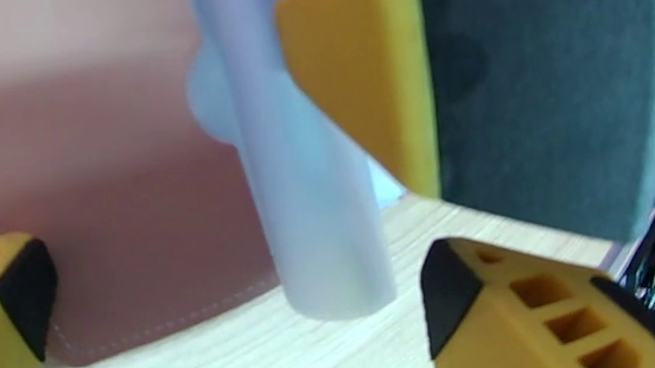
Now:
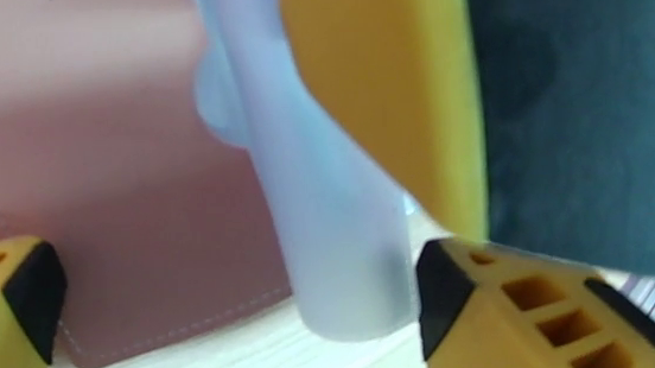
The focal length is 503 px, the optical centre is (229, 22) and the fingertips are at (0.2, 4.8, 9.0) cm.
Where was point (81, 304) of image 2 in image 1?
[72, 300]
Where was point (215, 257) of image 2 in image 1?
[199, 251]
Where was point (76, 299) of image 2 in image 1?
[67, 295]
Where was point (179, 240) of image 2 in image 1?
[165, 235]
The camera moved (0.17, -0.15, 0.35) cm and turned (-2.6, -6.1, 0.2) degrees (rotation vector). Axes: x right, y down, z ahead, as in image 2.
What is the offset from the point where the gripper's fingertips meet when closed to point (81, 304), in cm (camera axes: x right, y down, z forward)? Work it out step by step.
In image 1: (72, 300)
Lens distortion: too large to triangulate
Depth by eye: about 9.6 cm
Right of the camera: about -3.4 cm
Down from the camera: about 6.4 cm
Offset = (right, down, depth) - fingertips = (-3.4, 6.4, 9.6) - (0.2, 4.8, 9.0) = (-3.6, 1.6, 0.6) cm
Between the fingers? maybe
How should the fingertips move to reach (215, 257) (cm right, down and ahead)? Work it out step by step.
In image 1: (199, 251)
Lens distortion: too large to triangulate
Depth by eye: about 10.6 cm
Right of the camera: about -0.3 cm
Down from the camera: about 5.4 cm
Offset = (right, down, depth) - fingertips = (-0.3, 5.4, 10.6) - (0.2, 4.8, 9.0) = (-0.5, 0.6, 1.6) cm
Between the fingers? maybe
